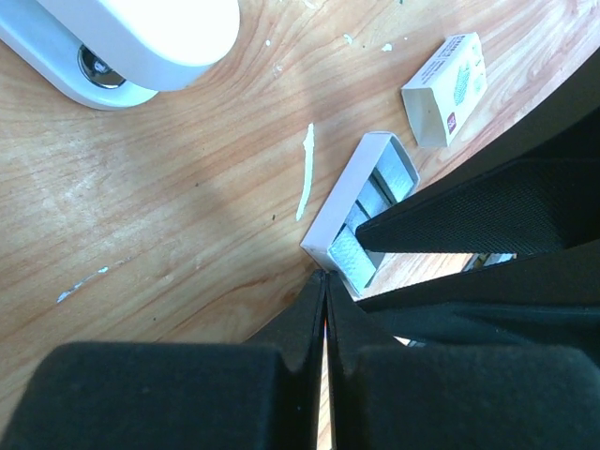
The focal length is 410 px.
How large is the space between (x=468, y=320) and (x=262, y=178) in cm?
7.5

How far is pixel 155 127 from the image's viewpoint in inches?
4.16

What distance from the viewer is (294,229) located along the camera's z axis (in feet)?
0.467

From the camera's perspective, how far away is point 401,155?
6.34 inches

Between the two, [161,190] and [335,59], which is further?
[335,59]

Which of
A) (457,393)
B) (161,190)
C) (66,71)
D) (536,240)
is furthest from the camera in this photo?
(536,240)

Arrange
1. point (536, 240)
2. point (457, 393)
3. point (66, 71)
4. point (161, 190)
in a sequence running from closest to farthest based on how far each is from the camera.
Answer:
point (457, 393)
point (66, 71)
point (161, 190)
point (536, 240)

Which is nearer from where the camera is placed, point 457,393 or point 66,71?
point 457,393

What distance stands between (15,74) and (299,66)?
81mm

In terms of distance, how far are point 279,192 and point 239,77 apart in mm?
38

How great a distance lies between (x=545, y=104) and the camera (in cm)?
10.7

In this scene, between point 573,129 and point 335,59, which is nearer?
point 573,129

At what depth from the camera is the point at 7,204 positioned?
0.086 metres

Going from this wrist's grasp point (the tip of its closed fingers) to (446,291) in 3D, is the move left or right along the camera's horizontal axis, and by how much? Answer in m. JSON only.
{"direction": "right", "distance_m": 0.031}

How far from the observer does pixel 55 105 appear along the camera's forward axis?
0.090 m

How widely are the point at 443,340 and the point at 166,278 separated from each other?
0.087 metres

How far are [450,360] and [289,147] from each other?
0.368 feet

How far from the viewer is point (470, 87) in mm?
192

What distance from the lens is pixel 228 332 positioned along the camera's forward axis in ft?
0.416

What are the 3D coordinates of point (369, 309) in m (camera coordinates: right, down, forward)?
(0.022, 0.027, 0.126)

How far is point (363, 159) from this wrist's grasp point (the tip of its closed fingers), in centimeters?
4.8

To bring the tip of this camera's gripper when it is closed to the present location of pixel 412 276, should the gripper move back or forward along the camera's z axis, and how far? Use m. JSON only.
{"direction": "forward", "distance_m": 0.053}

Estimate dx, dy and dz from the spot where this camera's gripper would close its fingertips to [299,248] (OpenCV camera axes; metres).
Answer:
(-0.009, -0.012, -0.004)

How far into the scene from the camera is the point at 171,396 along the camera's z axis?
3.2 centimetres

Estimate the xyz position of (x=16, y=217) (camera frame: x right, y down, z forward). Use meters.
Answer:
(-0.059, -0.001, 0.087)

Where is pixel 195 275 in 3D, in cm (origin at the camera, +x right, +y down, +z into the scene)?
(-3.0, 1.4, 11.7)

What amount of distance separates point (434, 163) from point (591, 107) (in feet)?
0.374
